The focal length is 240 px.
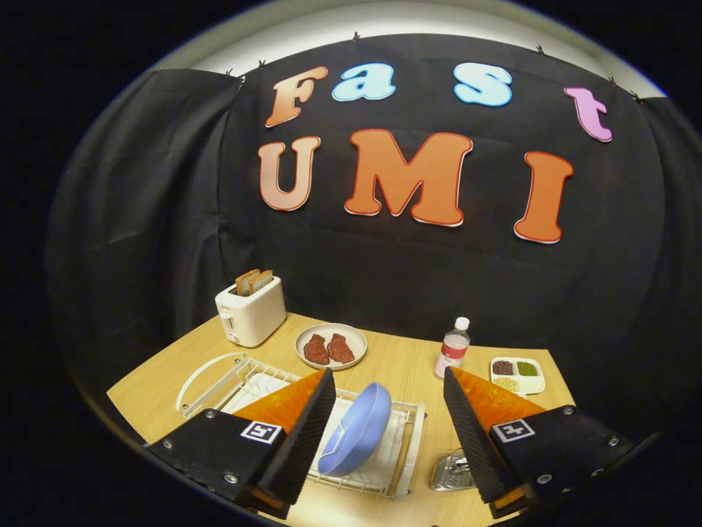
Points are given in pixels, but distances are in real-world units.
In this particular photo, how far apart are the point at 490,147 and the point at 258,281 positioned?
756 mm

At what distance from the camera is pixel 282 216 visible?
0.83 m

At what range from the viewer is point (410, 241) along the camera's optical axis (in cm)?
66.5

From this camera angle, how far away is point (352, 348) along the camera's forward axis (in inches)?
23.99

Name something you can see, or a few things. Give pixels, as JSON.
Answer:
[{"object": "white wire dish rack", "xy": [393, 479]}, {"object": "wooden table", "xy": [147, 392]}]

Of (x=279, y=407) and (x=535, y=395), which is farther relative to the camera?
(x=535, y=395)

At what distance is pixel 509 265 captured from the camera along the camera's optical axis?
1.832 feet

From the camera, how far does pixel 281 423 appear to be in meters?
0.08

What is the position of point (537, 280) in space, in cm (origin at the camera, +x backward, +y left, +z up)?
(-53.0, -52.1, -4.9)

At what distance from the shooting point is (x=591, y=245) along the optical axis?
0.42m

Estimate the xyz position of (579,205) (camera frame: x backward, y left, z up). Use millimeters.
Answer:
(-414, -613, 200)

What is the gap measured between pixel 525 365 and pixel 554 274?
0.31 metres

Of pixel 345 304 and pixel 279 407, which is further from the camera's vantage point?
pixel 345 304

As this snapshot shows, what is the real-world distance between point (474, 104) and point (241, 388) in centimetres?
101.0

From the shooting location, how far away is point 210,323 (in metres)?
0.69

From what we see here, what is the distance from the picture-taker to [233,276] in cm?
101.7

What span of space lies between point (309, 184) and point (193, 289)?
72.0cm

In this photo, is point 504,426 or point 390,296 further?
point 390,296
